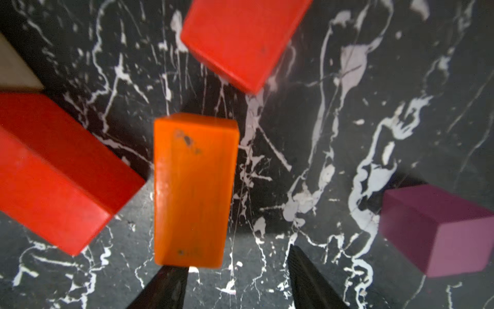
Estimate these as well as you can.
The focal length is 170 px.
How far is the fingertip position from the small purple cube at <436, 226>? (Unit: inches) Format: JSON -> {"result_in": 3.5}
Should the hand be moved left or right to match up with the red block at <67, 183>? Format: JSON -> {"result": "left"}
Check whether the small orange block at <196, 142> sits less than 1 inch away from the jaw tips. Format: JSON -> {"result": false}
